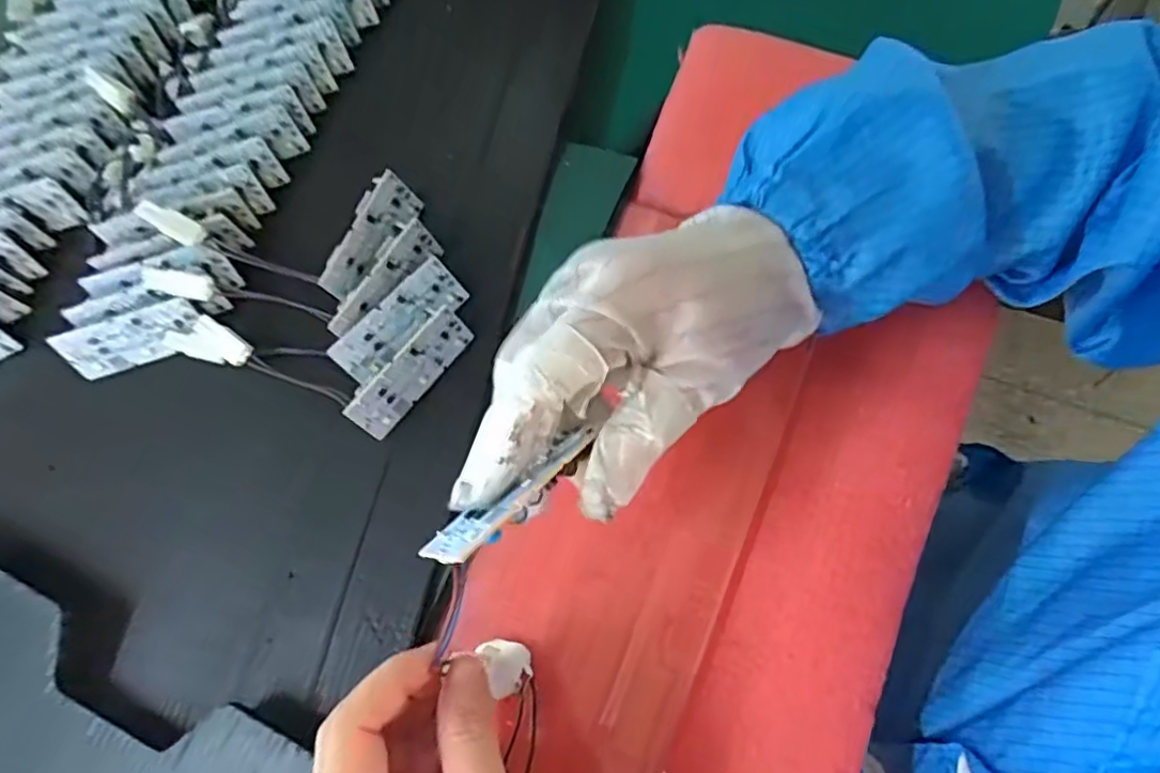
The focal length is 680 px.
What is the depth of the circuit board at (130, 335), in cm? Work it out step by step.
Endpoints: (59, 356), (195, 310)
True size ≈ 6.7 cm
Size in pixels = √((195 - 59)² + (356 - 310)²) = 144 px
Depth = focal length · true size / size in pixels = 680 · 6.7 / 144 = 31.6 cm
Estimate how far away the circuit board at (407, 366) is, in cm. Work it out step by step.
Endpoints: (459, 317), (358, 428)
True size ≈ 6.8 cm
Size in pixels = √((459 - 358)² + (428 - 317)²) = 150 px
Depth = focal length · true size / size in pixels = 680 · 6.8 / 150 = 30.8 cm
